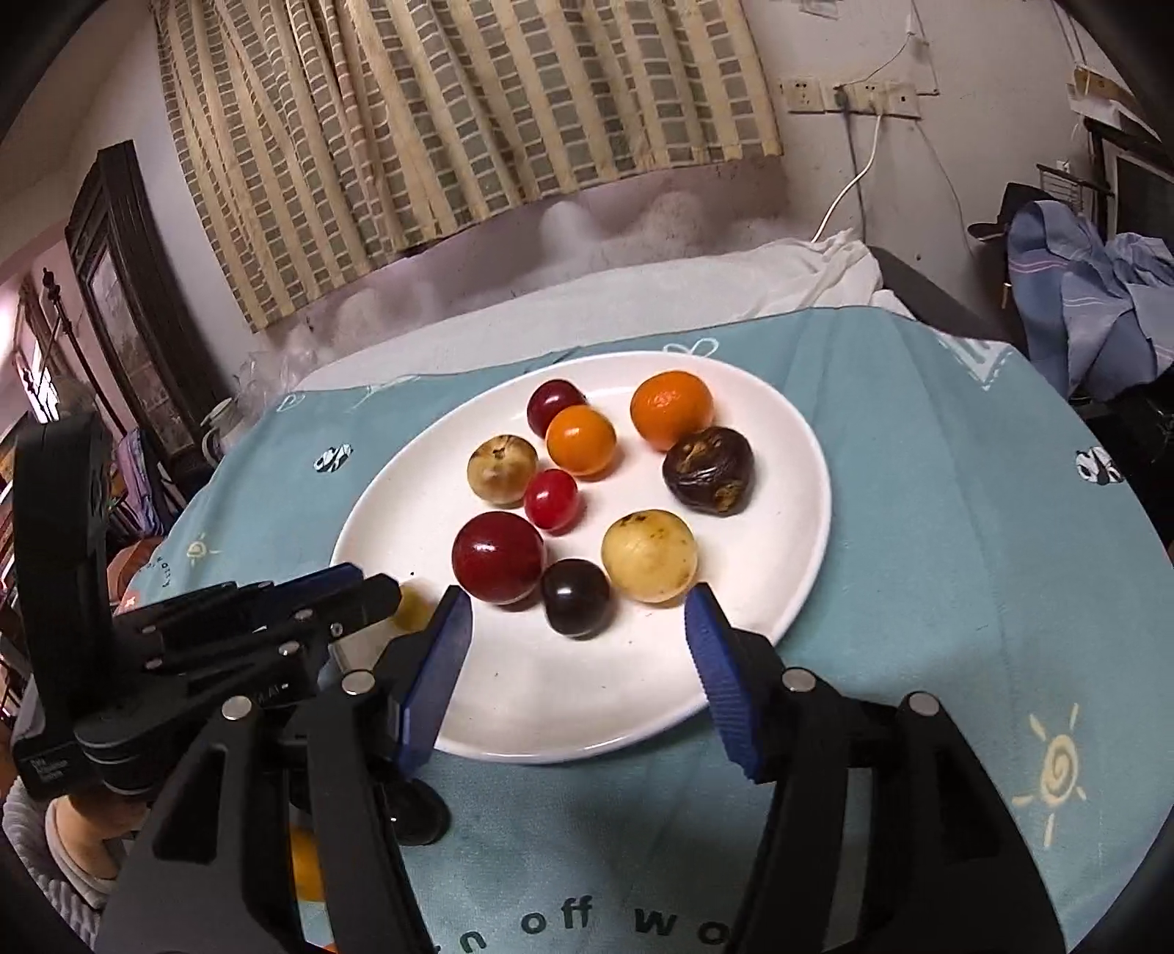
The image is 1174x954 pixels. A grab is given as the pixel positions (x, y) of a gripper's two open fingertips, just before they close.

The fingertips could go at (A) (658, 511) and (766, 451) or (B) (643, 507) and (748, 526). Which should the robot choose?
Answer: A

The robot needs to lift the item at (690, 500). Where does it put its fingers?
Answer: [[652, 503], [774, 456]]

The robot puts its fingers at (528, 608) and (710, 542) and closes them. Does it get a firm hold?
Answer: Yes

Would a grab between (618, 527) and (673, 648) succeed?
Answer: Yes

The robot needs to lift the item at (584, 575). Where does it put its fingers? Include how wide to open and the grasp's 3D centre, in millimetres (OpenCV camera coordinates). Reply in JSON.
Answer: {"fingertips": [[529, 611], [710, 545]], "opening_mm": 83, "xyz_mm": [16, 42, 187]}

